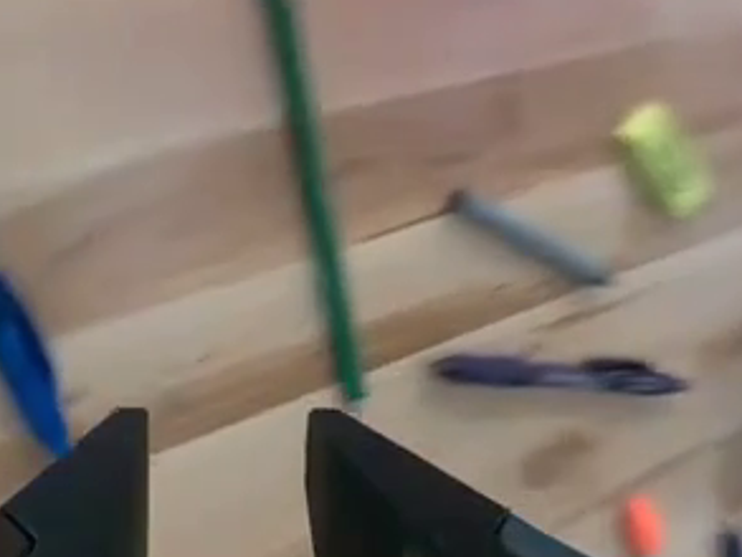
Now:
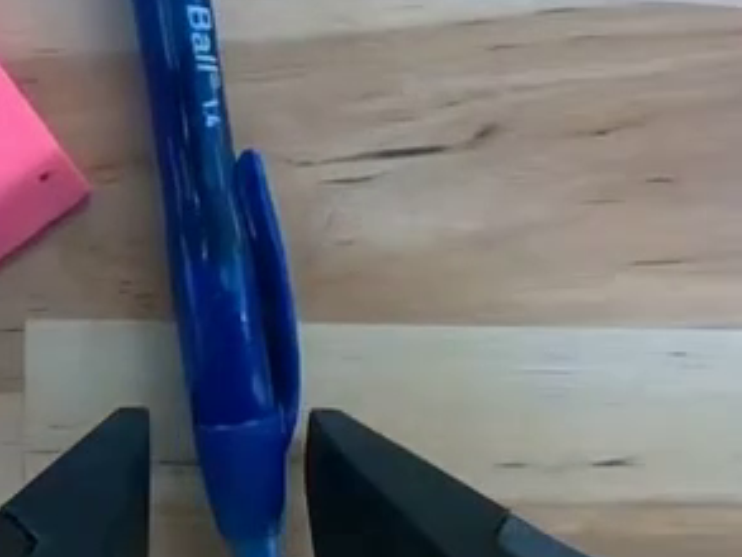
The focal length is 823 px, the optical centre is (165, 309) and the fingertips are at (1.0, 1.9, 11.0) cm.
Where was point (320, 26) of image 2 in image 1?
[12, 209]
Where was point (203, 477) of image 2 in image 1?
[25, 422]
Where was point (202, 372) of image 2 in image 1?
[10, 377]
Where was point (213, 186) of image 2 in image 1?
out of view
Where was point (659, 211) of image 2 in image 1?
[184, 241]
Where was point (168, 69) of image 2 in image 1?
out of view
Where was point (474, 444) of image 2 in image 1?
[141, 369]
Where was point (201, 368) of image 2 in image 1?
[9, 375]
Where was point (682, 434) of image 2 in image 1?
[230, 334]
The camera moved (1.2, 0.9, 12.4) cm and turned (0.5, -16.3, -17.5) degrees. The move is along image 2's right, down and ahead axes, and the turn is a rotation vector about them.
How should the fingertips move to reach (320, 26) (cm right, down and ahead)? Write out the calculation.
Same point in image 1: (12, 209)
Lens distortion: small
Without the rotation = (12, 209) rotated by (-0.5, 16.3, 17.5) degrees = (280, 211)
Disparity in y = 211 - 26 = 185 px
Pixels from centre = 211 - 309 = -98 px
Depth = (focal length * move down - pixels from centre * move ahead) / disparity = (823 * 0.9 - (-98) * 12.4) / 185 = (740.7 - (-1215.2)) / 185 = 1955.9 / 185 = 10.6 cm
Right of the camera = (x - centre x) * depth / focal length = (320 - 165) * 10.6 / 823 = 2.0 cm
Down from the camera = (y - centre y) * depth / focal length = (26 - 309) * 10.6 / 823 = -3.6 cm
Offset = (right, down, depth) - fingertips = (2.0, -3.6, 10.6) - (1.0, 1.9, 11.0) = (1.0, -5.5, -0.4) cm
Between the fingers? no
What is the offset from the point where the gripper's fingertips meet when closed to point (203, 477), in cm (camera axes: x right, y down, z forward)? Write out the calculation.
Same point in image 1: (25, 422)
Lens distortion: small
Without the rotation = (25, 422) rotated by (-0.5, 16.3, 17.5) degrees = (229, 416)
Disparity in y = 416 - 477 = -61 px
Pixels from centre = 416 - 309 = 107 px
Depth = (focal length * move down - pixels from centre * move ahead) / disparity = (823 * 0.9 - 107 * 12.4) / (-61) = (740.7 - 1326.8) / (-61) = -586.1 / (-61) = 9.6 cm
Right of the camera = (x - centre x) * depth / focal length = (203 - 165) * 9.6 / 823 = 0.4 cm
Down from the camera = (y - centre y) * depth / focal length = (477 - 309) * 9.6 / 823 = 2.0 cm
Offset = (right, down, depth) - fingertips = (0.4, 2.0, 9.6) - (1.0, 1.9, 11.0) = (-0.6, 0.1, -1.4) cm
Between the fingers? yes
